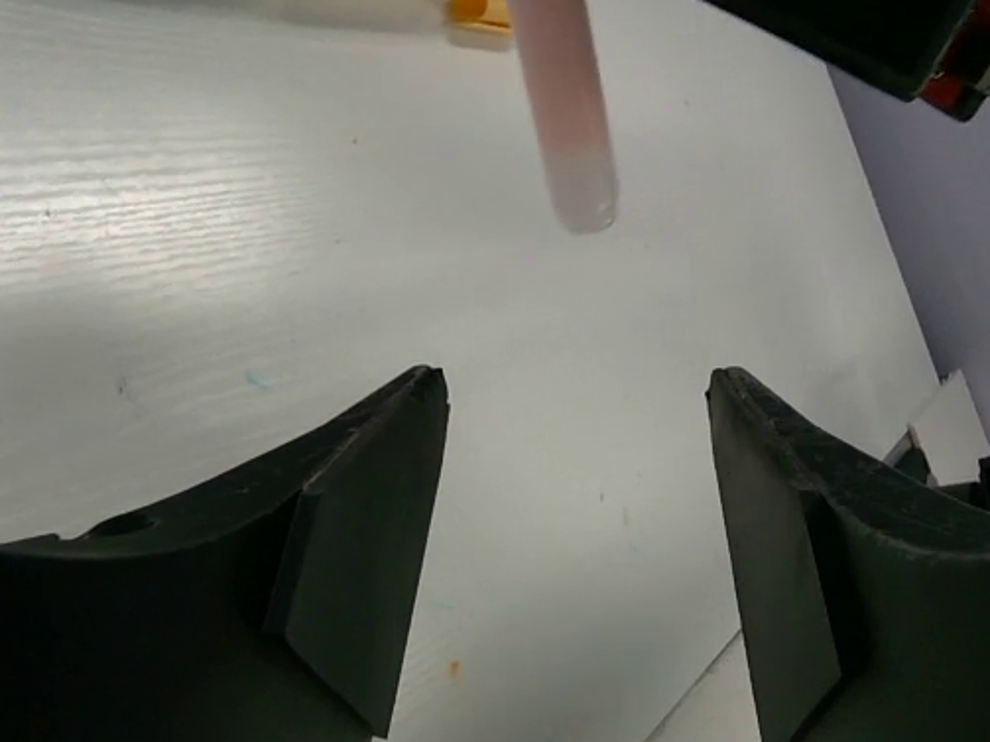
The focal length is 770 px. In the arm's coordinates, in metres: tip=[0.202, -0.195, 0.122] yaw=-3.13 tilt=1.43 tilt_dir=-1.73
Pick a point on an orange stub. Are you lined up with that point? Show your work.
Orange stub: at (471, 6)
Going straight down, the gripper lands at: (268, 483)
Gap right in the image ≈ 0.042 m
Gap up in the image ≈ 0.213 m
Image right, in the arm's axes = (cos(yaw), sin(yaw)) = (cos(-3.13), sin(-3.13)) = (-1.000, -0.012)
Image up, in the arm's axes = (-sin(yaw), cos(yaw)) = (0.012, -1.000)
Move = gap right × image right + gap up × image up = 0.042 × (-1.000, -0.012) + 0.213 × (0.012, -1.000) = (-0.039, -0.214) m
Target = tip + move = (0.202, -0.195) + (-0.039, -0.214) = (0.163, -0.409) m
Length of the move = √((-0.039)² + (-0.214)²) = 0.218 m
Lined up (within 0.02 m)? 0.218 ≥ 0.02, so no
